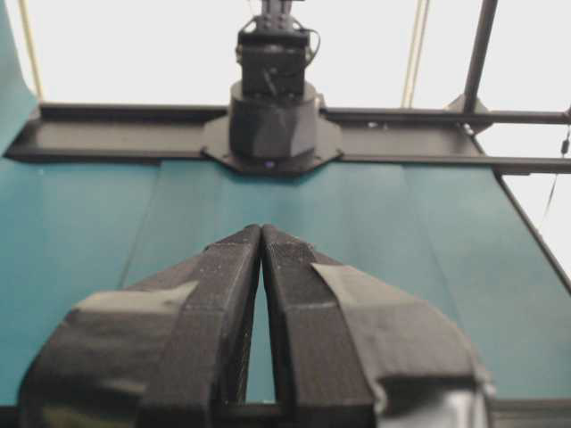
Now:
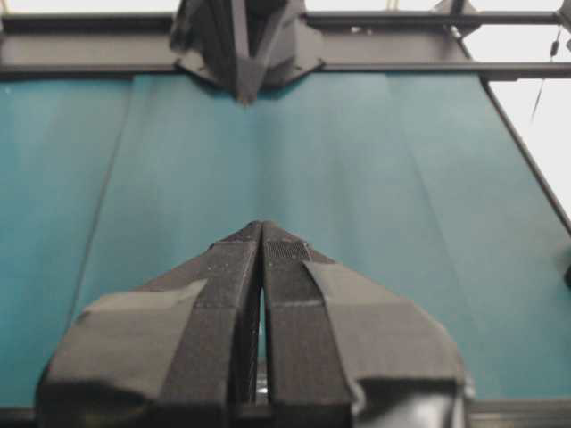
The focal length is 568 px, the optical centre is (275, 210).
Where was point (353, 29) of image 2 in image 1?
[370, 125]
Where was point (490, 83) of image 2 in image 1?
[503, 176]
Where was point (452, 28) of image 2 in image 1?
[465, 125]
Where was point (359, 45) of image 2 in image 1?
[376, 138]
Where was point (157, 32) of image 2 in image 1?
[185, 123]
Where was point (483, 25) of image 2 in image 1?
[495, 123]
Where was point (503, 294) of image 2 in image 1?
[523, 377]
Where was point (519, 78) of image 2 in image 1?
[532, 173]
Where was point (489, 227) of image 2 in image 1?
[506, 311]
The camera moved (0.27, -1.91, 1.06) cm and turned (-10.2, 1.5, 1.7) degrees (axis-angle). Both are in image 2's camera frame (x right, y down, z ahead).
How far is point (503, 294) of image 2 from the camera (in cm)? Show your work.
In image 1: (523, 377)
Lens distortion: small
Corrected for the turn = (523, 377) rotated by (10.2, -1.5, -1.7) degrees = (501, 264)
Parallax in y = 264 − 294 = -30 px
Pixels from centre = 264 − 210 = 54 px
Depth = (focal length × move down − pixels from centre × move ahead) ÷ parallax = (568 × (-1.91) − 54 × 1.06) ÷ (-30) = (-1084.88 − 57.24) ÷ (-30) = -1142.12 ÷ (-30) = 38.1 cm
